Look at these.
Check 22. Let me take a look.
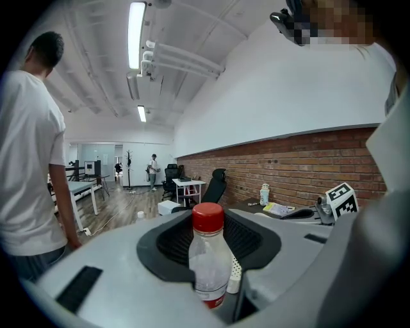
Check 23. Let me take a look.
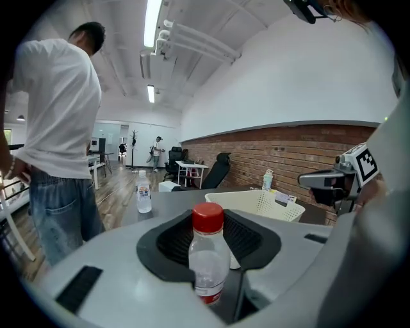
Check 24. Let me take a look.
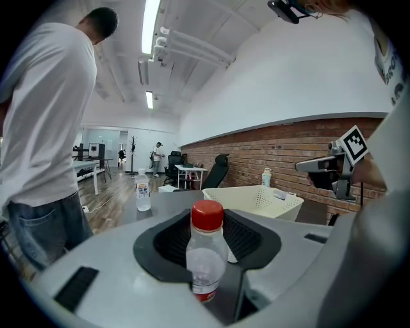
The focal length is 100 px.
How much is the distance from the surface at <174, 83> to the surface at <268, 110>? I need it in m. 2.96 meters
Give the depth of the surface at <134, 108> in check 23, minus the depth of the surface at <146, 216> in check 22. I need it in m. 1.74 meters
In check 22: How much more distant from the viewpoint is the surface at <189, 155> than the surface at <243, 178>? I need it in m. 1.71 meters
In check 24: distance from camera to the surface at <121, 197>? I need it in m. 1.70 meters
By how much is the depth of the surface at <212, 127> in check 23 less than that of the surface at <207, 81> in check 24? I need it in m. 0.28 meters
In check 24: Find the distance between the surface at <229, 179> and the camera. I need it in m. 1.51 meters
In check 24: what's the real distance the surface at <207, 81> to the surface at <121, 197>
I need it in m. 3.53 meters
